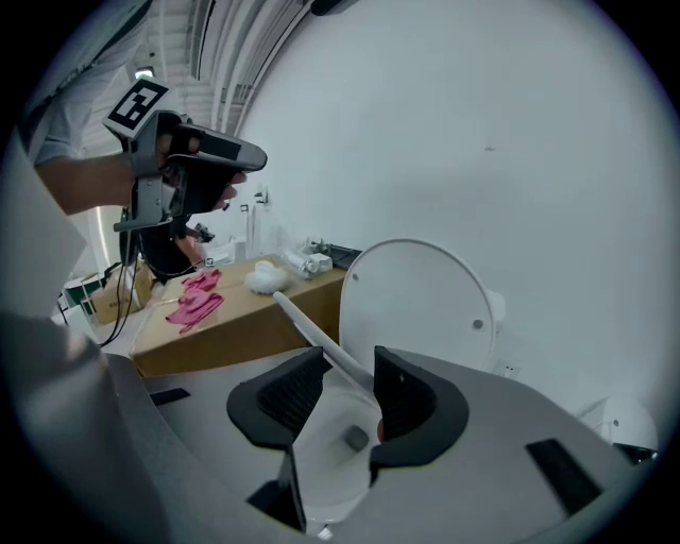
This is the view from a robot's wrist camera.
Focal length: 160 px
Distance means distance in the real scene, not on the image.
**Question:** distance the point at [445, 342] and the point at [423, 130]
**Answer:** About 0.546 m

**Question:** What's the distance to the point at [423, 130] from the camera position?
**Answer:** About 0.347 m

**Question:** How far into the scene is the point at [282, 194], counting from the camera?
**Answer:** About 1.151 m

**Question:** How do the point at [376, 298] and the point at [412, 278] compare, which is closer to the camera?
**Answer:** The point at [412, 278]

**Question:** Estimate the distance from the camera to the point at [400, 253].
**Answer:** About 0.293 m

